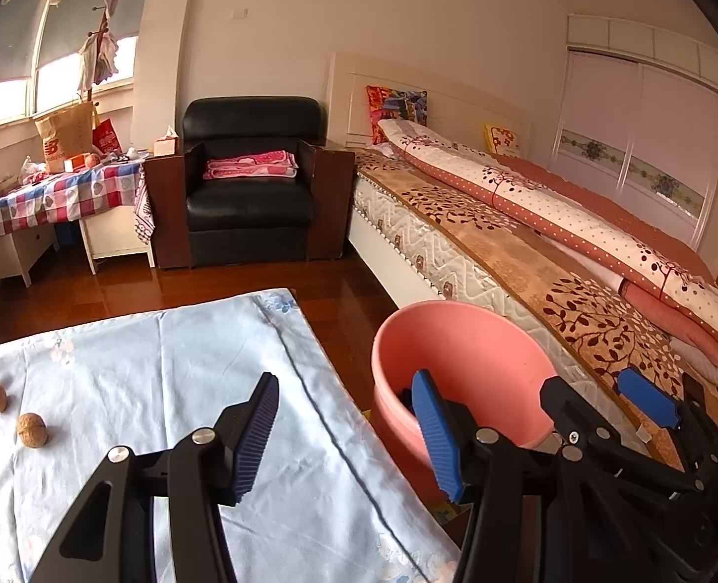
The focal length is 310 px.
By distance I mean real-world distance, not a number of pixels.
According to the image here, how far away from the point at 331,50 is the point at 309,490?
6.841ft

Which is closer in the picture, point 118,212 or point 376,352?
point 376,352

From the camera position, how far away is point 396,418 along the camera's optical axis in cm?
25.2

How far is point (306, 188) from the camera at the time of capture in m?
1.317

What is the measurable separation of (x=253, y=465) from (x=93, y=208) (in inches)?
58.55

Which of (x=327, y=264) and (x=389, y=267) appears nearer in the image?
(x=389, y=267)

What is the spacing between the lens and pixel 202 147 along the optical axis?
128.7 centimetres

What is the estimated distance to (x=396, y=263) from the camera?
42.65 inches

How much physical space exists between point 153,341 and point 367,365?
0.777 m

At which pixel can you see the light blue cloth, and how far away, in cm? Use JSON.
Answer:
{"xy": [156, 369], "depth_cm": 26.7}

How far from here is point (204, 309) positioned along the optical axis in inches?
13.28

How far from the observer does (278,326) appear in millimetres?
345

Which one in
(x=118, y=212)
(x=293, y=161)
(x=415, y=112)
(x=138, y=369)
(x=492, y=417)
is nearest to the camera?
(x=138, y=369)

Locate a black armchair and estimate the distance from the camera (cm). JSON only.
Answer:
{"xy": [250, 185], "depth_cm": 123.6}

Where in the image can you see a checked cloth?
(56, 195)

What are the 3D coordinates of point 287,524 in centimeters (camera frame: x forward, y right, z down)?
(17.5, -5.2, 17.4)

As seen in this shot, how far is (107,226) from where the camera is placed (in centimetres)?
104.2

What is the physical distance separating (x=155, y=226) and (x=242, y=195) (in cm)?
41.6

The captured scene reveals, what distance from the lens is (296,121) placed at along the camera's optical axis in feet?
5.000

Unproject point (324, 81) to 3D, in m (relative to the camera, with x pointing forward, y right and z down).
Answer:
(1.576, -0.198, -1.317)

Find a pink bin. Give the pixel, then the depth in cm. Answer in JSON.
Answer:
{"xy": [463, 364], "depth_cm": 42.5}
